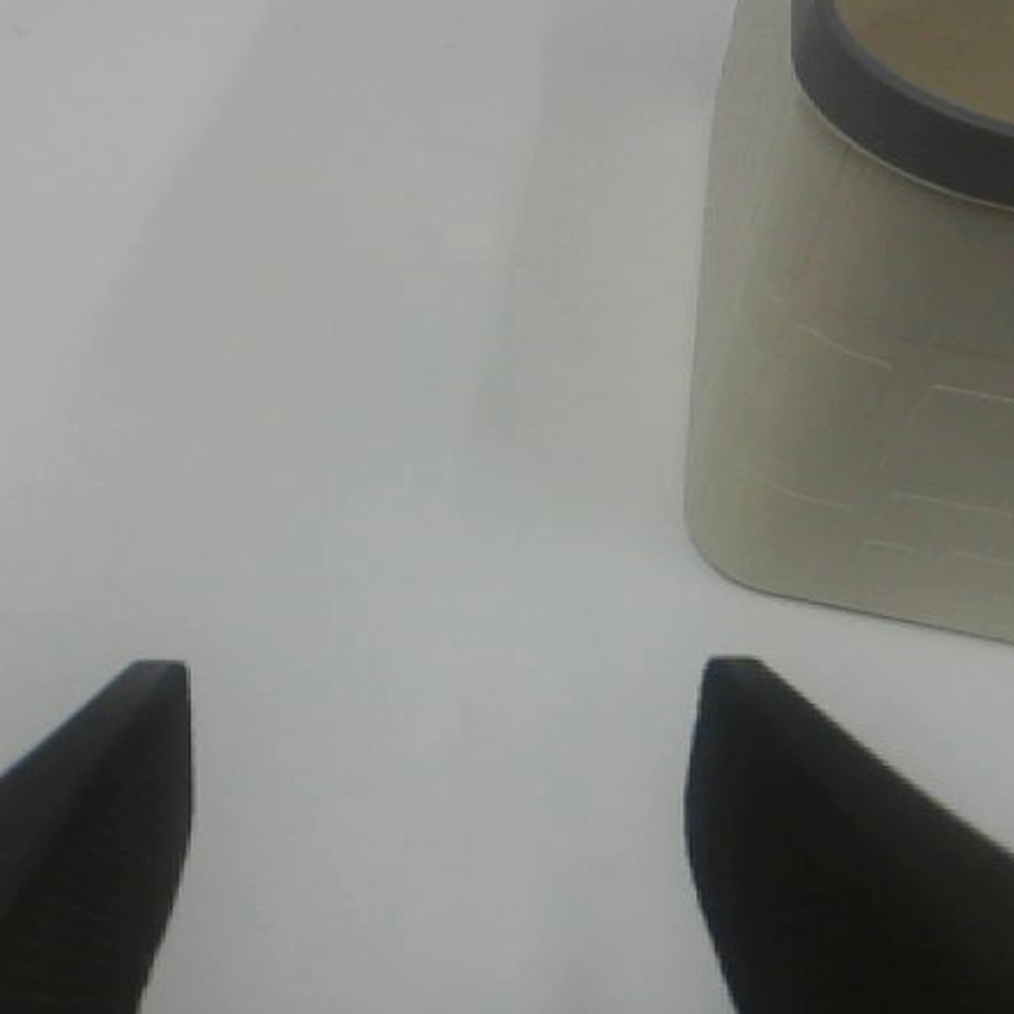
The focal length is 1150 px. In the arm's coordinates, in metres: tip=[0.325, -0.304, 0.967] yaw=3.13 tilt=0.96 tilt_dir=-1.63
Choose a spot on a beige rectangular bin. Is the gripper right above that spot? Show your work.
Beige rectangular bin: pixel (925, 438)
Where the gripper would land: below the picture
Gap right in the picture ~ 0.148 m
Gap up in the picture ~ 0.137 m
Picture right, in the arm's axes = (cos(yaw), sin(yaw)) = (cos(3.13), sin(3.13)) = (-1.000, 0.012)
Picture up, in the arm's axes = (-sin(yaw), cos(yaw)) = (-0.012, -1.000)
Move = gap right * picture right + gap up * picture up = 0.148 * (-1.000, 0.012) + 0.137 * (-0.012, -1.000) = (-0.150, -0.135) m
Goal = tip + move = (0.325, -0.304) + (-0.150, -0.135) = (0.175, -0.439) m
Length of the move = sqrt((-0.150)**2 + (-0.135)**2) = 0.202 m
Lined up (within 0.02 m)? 0.202 >= 0.02, so no
